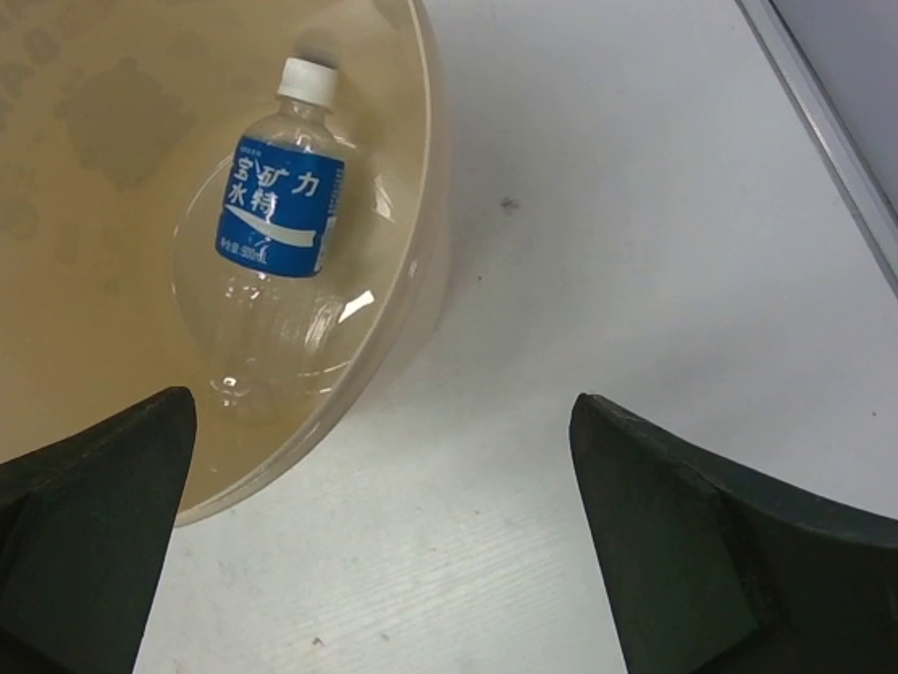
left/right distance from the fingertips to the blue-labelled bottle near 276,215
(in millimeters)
59 millimeters to the left.
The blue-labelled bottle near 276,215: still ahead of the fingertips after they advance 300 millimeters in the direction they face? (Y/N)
N.
